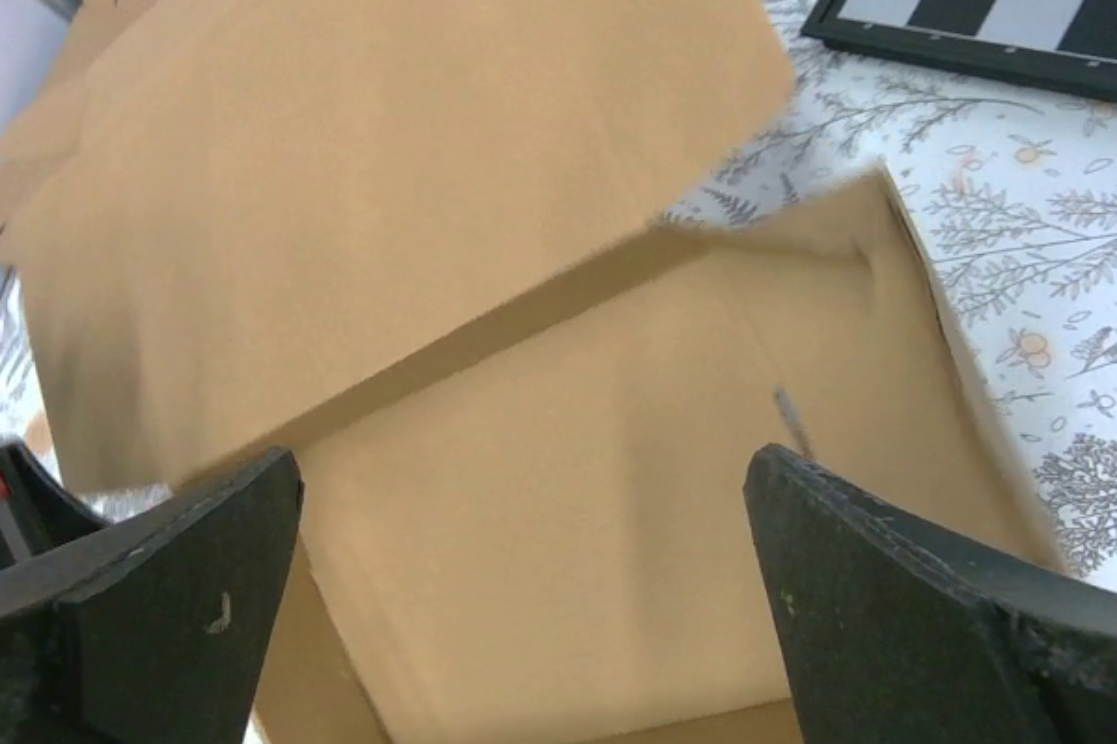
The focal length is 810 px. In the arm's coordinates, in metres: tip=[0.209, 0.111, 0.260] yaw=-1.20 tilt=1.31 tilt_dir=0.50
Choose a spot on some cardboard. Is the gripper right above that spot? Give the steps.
Cardboard: pixel (345, 256)
Where the gripper would land: (779, 603)
Error right in the image ~ -0.117 m
Error up in the image ~ 0.118 m
Image right, in the arm's axes = (cos(yaw), sin(yaw)) = (cos(-1.20), sin(-1.20)) = (0.362, -0.932)
Image up, in the arm's axes = (-sin(yaw), cos(yaw)) = (0.932, 0.362)
Move = error right * image right + error up * image up = -0.117 * (0.362, -0.932) + 0.118 * (0.932, 0.362) = (0.068, 0.152) m
New position = tip + move = (0.209, 0.111) + (0.068, 0.152) = (0.277, 0.263) m
Length of the move = sqrt(0.068**2 + 0.152**2) = 0.167 m
Lined up (within 0.02 m)? 0.167 >= 0.02, so no
